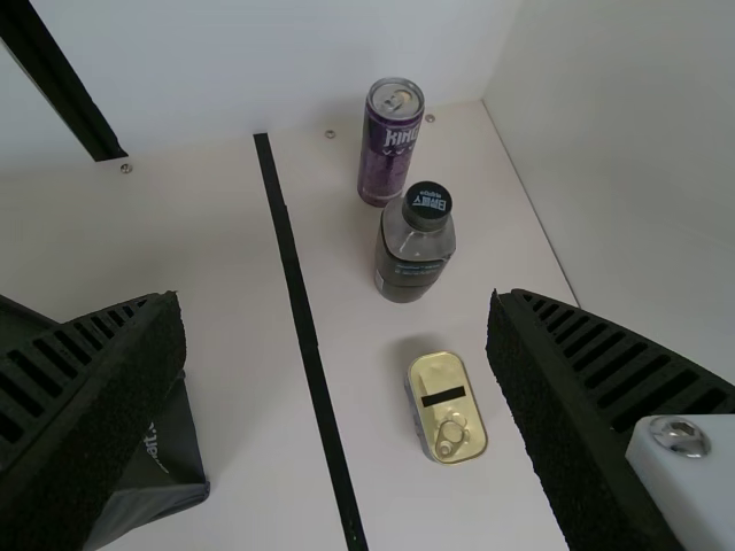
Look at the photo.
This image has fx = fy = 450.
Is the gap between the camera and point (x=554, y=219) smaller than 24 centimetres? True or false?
False.
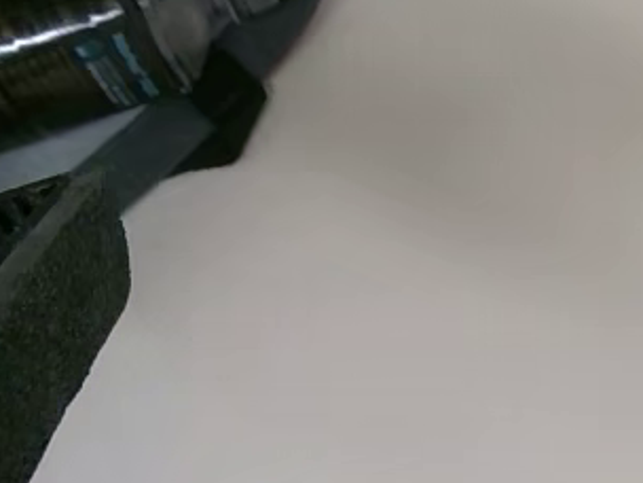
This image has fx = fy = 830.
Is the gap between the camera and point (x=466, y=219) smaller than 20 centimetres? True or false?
False.
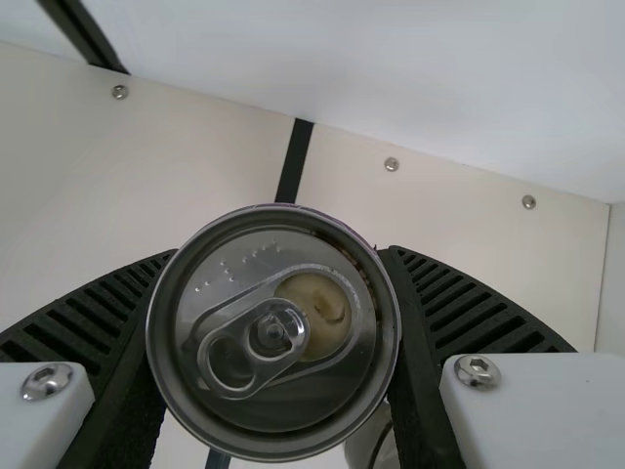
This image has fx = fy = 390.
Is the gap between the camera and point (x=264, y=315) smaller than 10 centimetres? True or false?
True.
